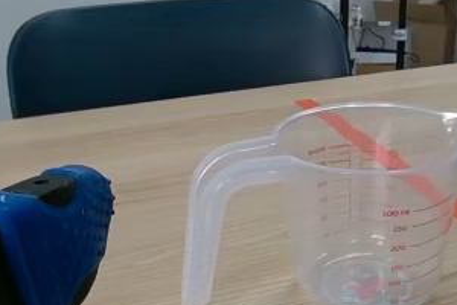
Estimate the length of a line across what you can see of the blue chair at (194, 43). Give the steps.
Real size ≈ 43.6 cm
Edge pixels: (6, 68), (343, 24)
Apparent size = √((343 − 6)² + (68 − 24)²) = 340 px
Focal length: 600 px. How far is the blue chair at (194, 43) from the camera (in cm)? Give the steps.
Depth = focal length × real size / apparent size = 600 × 43.6 / 340 = 76.9 cm
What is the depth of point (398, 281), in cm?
27.6
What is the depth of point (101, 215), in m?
0.111
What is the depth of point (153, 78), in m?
0.747
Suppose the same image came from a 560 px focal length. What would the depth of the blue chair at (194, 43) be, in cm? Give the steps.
Depth = focal length × real size / apparent size = 560 × 43.6 / 340 = 71.8 cm
